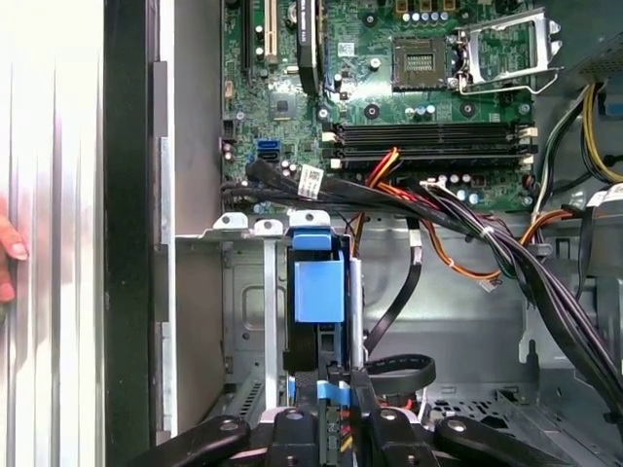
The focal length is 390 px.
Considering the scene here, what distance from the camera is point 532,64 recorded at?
0.935 ft

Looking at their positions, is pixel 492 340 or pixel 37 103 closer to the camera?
pixel 492 340

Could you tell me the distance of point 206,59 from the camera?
28.0cm

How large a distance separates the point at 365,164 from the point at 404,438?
218 mm

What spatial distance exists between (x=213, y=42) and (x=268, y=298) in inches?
8.89

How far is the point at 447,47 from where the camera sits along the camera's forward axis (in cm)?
30.1

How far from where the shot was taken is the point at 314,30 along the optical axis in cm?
23.9

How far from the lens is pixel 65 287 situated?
13.15 inches

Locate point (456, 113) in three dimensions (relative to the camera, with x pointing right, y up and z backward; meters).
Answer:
(0.115, 0.098, -0.302)

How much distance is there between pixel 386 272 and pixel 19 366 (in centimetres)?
32.9

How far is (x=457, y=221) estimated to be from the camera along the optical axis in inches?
9.72

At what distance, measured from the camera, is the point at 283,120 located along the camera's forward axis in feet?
1.011

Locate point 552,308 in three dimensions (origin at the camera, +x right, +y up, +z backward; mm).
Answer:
(126, -37, -199)

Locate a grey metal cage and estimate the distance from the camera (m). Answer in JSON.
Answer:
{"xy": [242, 293], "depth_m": 0.320}

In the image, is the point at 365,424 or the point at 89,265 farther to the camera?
the point at 89,265

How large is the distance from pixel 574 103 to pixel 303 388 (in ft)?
0.972

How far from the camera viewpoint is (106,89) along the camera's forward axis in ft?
0.505

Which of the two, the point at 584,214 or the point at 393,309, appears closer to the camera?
the point at 584,214
